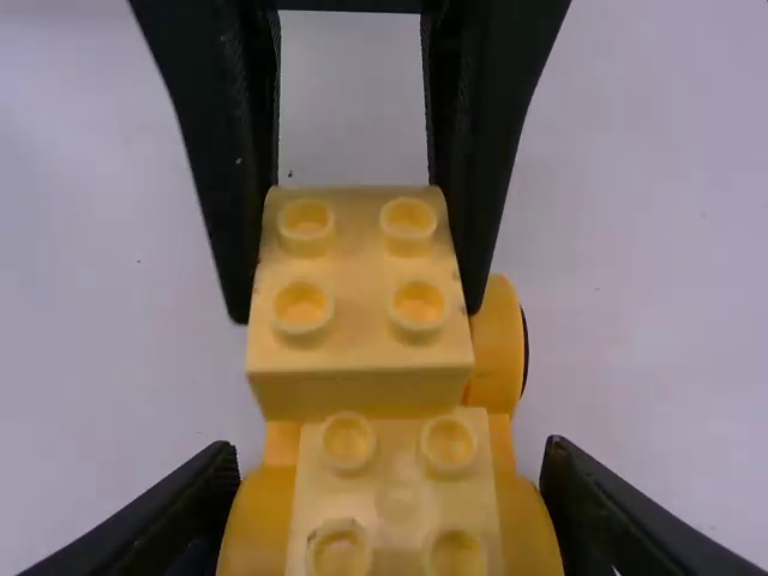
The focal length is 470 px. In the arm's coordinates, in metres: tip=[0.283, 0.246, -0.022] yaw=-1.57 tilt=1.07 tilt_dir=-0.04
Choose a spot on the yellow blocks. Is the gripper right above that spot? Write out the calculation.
Yellow blocks: at (361, 361)
Where the gripper would land: (388, 466)
Error right in the picture ≈ -0.005 m
Error up in the picture ≈ 0.003 m
Picture right, in the arm's axes = (cos(yaw), sin(yaw)) = (cos(-1.57), sin(-1.57)) = (0.001, -1.000)
Picture up, in the arm's axes = (-sin(yaw), cos(yaw)) = (1.000, 0.001)
Move = error right × picture right + error up × picture up = -0.005 × (0.001, -1.000) + 0.003 × (1.000, 0.001) = (0.003, 0.005) m
New position = tip + move = (0.283, 0.246) + (0.003, 0.005) = (0.286, 0.251) m
Distance to move = √(0.003² + 0.005²) = 0.006 m
Lined up (within 0.02 m)? 0.006 < 0.02, so yes
